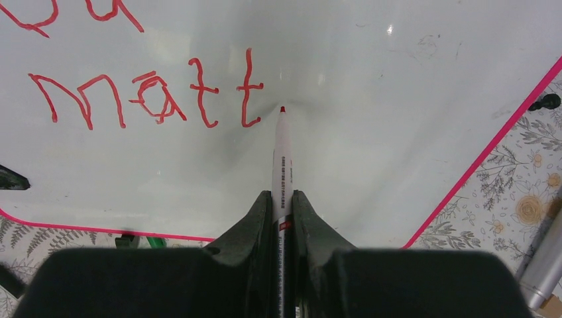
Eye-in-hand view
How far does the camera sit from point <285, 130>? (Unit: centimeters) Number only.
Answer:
16.6
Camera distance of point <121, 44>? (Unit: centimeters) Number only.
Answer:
16.1
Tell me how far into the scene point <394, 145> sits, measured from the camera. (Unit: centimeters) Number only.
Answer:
21.1
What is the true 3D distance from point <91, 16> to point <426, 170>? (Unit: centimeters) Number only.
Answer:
24.5
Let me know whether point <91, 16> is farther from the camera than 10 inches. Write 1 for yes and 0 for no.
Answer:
0
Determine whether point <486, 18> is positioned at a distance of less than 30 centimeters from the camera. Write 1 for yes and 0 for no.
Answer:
1
